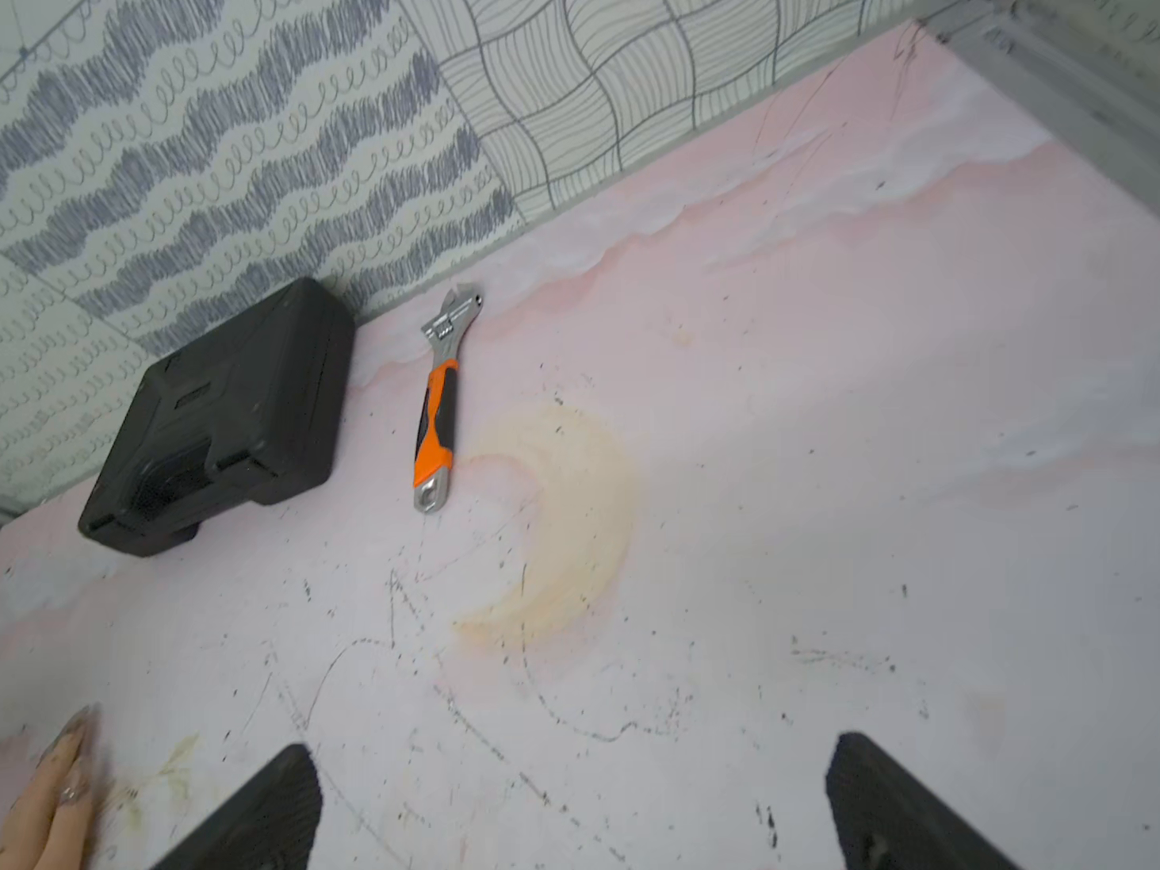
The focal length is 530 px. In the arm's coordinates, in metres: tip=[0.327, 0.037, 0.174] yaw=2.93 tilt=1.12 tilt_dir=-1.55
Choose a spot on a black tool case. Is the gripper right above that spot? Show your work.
Black tool case: at (227, 431)
Going straight down, the gripper lands at: (739, 824)
Error right in the picture ≈ -0.332 m
Error up in the picture ≈ 0.243 m
Picture right, in the arm's axes = (cos(yaw), sin(yaw)) = (cos(2.93), sin(2.93)) = (-0.978, 0.210)
Picture up, in the arm's axes = (-sin(yaw), cos(yaw)) = (-0.210, -0.978)
Move = error right · picture right + error up · picture up = -0.332 · (-0.978, 0.210) + 0.243 · (-0.210, -0.978) = (0.274, -0.307) m
Goal = tip + move = (0.327, 0.037) + (0.274, -0.307) = (0.601, -0.270) m
Length of the move = √(0.274² + (-0.307)²) = 0.411 m
Lined up (within 0.02 m)? 0.411 ≥ 0.02, so no
